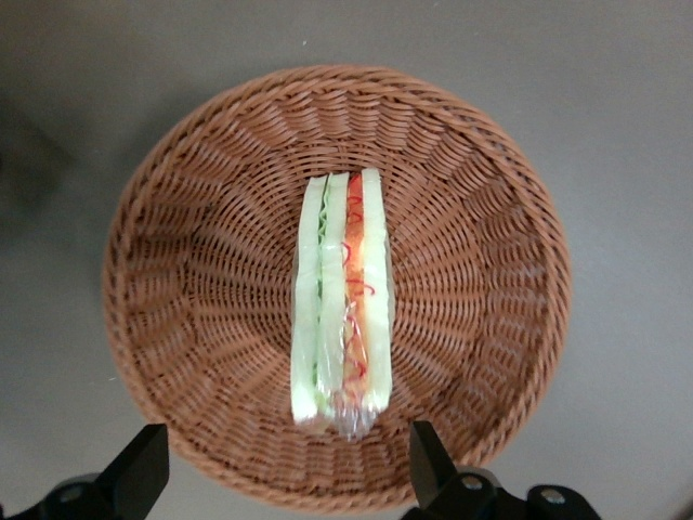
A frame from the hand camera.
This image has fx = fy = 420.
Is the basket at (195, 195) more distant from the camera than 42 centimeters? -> no
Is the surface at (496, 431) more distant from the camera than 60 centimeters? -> no
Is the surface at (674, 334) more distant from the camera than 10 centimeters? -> yes
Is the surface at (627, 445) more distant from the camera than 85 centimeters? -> no
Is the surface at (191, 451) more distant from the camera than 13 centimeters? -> yes
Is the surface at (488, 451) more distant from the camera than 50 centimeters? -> no
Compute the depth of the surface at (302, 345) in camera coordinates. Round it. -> 22 centimeters
